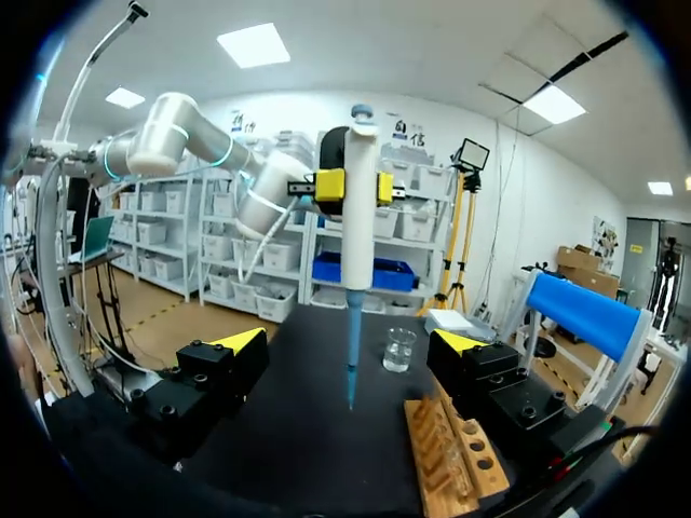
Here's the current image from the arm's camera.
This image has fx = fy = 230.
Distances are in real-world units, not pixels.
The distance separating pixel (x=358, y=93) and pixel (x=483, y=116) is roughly 1.58m.
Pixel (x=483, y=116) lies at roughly 2.13m from the camera.
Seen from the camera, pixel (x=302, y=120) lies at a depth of 2.27m.
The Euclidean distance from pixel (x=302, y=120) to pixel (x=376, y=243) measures 1.65m.
